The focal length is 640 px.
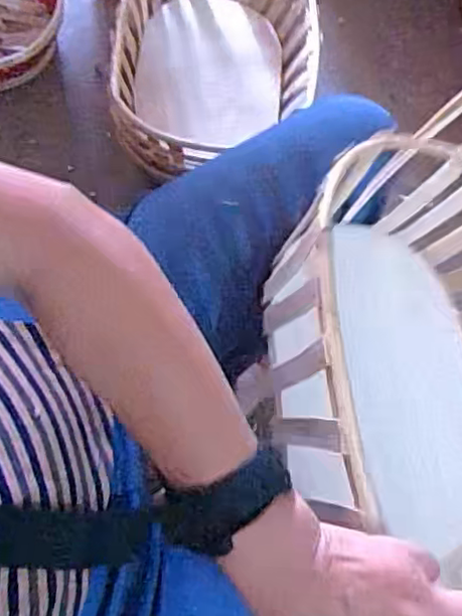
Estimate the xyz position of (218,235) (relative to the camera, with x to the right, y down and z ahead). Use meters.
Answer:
(-0.011, -0.066, 0.565)

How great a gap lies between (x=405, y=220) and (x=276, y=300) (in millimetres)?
177

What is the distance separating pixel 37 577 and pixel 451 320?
43.3 centimetres

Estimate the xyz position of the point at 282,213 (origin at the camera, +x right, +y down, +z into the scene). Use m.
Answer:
(0.044, -0.082, 0.550)

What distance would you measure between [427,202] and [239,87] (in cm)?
45.1

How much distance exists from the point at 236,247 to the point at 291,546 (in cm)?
27.8

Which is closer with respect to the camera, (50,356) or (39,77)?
(50,356)

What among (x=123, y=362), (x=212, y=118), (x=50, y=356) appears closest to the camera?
(x=123, y=362)

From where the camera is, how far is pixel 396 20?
1144mm

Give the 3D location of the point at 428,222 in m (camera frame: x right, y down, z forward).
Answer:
(0.183, -0.081, 0.609)

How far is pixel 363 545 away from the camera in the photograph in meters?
0.37

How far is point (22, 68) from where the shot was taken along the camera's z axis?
1017 mm

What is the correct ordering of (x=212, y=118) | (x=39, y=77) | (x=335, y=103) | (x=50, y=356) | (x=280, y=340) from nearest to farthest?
(x=50, y=356), (x=280, y=340), (x=335, y=103), (x=212, y=118), (x=39, y=77)

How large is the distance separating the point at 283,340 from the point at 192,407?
166 millimetres

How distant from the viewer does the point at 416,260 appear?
0.63 metres

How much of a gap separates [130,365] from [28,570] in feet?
0.43

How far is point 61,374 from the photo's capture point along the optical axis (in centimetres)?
43.4

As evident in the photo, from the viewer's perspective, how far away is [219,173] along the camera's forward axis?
0.57 m

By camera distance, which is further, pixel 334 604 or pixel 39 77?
pixel 39 77

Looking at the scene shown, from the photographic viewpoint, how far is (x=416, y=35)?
1121 mm

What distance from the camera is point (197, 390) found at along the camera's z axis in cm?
34.7

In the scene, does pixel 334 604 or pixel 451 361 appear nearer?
pixel 334 604

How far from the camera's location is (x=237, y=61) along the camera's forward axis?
968 millimetres
